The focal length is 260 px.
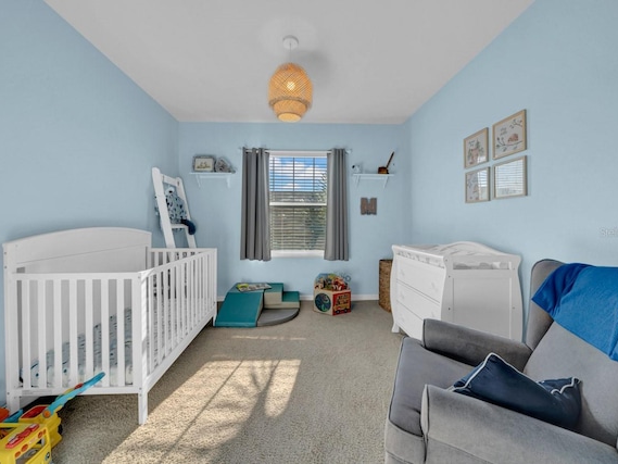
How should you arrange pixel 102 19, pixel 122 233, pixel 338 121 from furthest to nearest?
pixel 338 121 → pixel 122 233 → pixel 102 19

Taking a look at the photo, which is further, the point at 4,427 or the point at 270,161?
the point at 270,161

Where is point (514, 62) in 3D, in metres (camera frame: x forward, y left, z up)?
(1.74, -1.35, 1.12)

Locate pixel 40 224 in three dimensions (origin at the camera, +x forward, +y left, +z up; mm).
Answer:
(1483, 1619, 46)

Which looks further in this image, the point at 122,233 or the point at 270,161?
the point at 270,161

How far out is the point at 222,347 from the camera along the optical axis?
6.93 feet

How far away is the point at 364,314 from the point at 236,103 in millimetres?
2693

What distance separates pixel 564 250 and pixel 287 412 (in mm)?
1768

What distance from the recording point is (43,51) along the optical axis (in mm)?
1491

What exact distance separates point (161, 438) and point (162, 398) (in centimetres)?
31

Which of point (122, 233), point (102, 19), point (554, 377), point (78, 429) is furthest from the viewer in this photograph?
point (122, 233)

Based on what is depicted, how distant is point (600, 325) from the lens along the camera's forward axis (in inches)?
34.0

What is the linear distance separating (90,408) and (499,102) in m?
3.23

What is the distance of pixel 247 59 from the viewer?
2.04m

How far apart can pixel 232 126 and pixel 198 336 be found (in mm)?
2439

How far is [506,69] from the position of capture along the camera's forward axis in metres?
1.80

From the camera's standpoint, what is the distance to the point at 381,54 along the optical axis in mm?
2027

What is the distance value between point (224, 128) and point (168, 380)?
2.74 metres

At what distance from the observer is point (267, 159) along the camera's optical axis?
3.17m

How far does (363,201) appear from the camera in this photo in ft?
10.9

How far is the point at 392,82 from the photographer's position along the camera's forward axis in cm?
240

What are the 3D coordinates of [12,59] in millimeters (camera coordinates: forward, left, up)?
(1320, 1598, 928)

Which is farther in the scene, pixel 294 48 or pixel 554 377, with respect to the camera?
pixel 294 48
